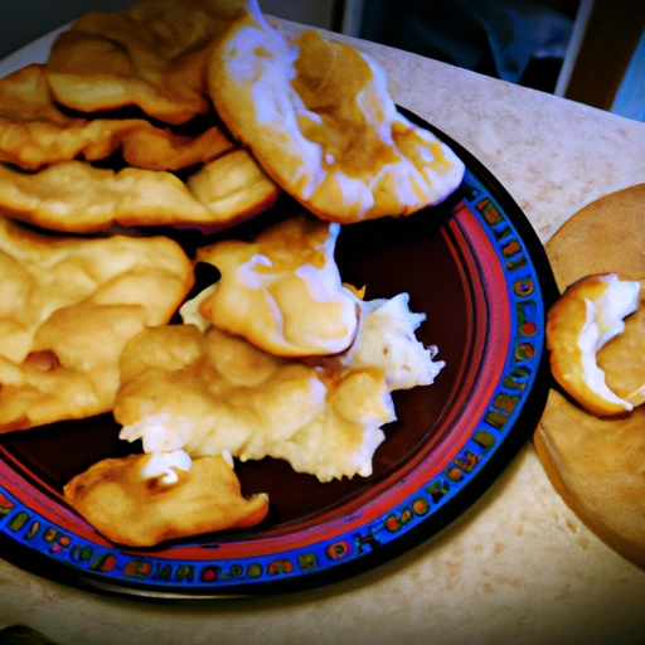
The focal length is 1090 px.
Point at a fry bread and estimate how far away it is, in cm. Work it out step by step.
Pixel: (268, 396)
Endpoints: (117, 398), (432, 381)
Span in the image = √((432 − 117)² + (398 − 381)²) = 315 px
Actual span ≈ 13.5 cm
Distance from the camera = focal length × actual span / span in the image = 1090 × 13.5 / 315 = 46.7 cm
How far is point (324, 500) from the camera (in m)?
0.463
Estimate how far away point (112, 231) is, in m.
0.498
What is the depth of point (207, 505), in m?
0.452
